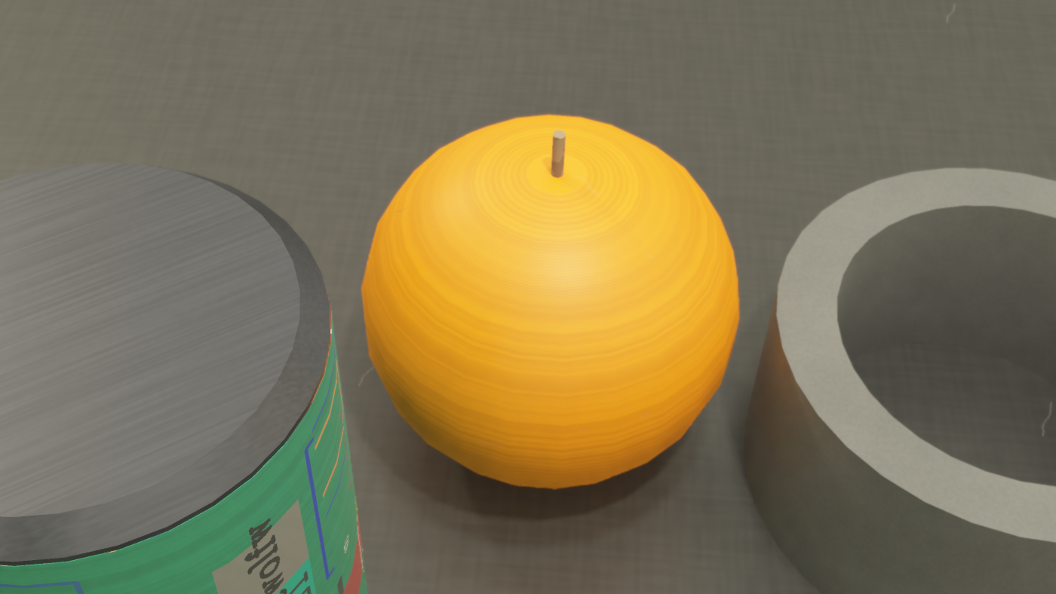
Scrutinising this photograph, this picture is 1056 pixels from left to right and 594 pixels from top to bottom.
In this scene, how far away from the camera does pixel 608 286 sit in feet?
0.825

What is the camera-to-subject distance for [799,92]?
40.0 cm

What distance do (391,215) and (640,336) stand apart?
0.060 m

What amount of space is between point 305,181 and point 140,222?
6.64 inches

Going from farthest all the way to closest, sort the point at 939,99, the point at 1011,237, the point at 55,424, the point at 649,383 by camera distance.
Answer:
the point at 939,99
the point at 1011,237
the point at 649,383
the point at 55,424

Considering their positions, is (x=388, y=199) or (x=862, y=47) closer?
(x=388, y=199)

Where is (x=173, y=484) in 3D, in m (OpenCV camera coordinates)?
(-0.046, 0.024, 0.171)

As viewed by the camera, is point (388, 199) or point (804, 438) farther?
point (388, 199)

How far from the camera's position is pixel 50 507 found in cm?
16.7

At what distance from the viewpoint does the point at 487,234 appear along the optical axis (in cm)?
25.5

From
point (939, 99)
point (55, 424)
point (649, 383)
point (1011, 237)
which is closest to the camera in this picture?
point (55, 424)

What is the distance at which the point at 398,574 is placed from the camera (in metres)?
0.286

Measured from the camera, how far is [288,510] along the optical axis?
0.190 metres

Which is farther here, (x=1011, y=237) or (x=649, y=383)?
(x=1011, y=237)

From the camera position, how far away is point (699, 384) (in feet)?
0.878

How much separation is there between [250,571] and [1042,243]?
20.1 centimetres

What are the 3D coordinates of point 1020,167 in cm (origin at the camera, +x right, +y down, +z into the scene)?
(14.1, -3.7, 38.0)

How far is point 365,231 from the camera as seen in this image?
356 mm

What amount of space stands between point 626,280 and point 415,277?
42 millimetres

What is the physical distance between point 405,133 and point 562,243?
0.467 feet

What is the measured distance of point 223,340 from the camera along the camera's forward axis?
0.611 ft

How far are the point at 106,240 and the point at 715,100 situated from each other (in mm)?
236

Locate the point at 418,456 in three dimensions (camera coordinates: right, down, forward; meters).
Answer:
(-0.025, 0.037, 0.307)
